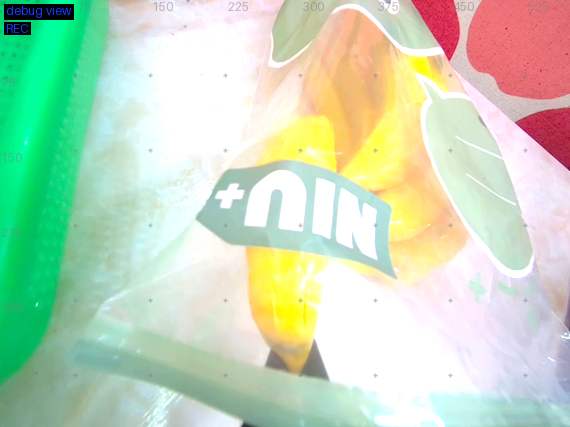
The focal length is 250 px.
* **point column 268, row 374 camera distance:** 7.5 cm.
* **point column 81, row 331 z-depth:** 14.9 cm.
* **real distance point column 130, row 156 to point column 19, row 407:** 14.8 cm.
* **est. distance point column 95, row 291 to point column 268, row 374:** 13.8 cm.
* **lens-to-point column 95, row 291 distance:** 15.8 cm.
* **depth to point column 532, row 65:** 35.2 cm.
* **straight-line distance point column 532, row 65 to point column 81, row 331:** 59.6 cm.
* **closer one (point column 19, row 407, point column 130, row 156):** Point column 19, row 407.
